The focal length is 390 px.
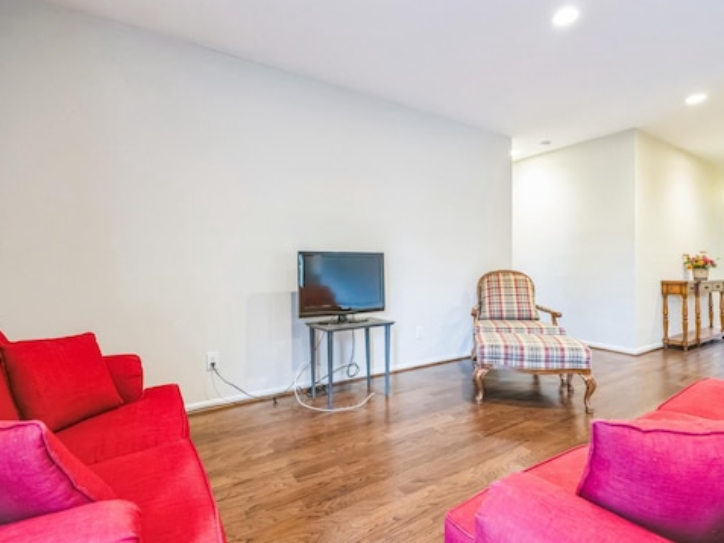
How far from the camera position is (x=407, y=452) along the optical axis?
212 centimetres

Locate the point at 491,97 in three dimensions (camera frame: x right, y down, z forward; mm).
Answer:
(1167, -1562, 3366)

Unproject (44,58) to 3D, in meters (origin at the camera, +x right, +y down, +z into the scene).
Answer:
(-1.80, -1.23, 2.30)

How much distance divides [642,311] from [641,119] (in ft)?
6.84

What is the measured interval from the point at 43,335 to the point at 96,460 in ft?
4.54

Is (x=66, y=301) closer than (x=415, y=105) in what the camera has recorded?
Yes

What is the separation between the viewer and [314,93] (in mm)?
3107

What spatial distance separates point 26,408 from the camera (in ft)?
4.76

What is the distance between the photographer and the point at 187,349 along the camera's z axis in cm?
269

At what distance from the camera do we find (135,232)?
2.53m

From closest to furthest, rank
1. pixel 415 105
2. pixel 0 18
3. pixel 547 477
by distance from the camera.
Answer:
pixel 547 477, pixel 0 18, pixel 415 105

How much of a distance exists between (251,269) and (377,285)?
3.20 feet

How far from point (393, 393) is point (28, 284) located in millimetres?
2417

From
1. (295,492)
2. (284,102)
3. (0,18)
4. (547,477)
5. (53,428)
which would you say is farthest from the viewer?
(284,102)

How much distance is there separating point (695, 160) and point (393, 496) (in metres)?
6.01

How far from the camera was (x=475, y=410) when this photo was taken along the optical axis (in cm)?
268

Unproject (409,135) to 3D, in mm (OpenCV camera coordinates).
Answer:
(459, -1294, 3619)

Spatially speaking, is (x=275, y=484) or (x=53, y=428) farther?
(x=275, y=484)

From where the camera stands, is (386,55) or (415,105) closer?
(386,55)

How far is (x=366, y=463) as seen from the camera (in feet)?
6.63

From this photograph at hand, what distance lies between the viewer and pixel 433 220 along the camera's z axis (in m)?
3.79

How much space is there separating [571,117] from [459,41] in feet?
6.37

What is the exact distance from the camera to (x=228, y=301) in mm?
2817
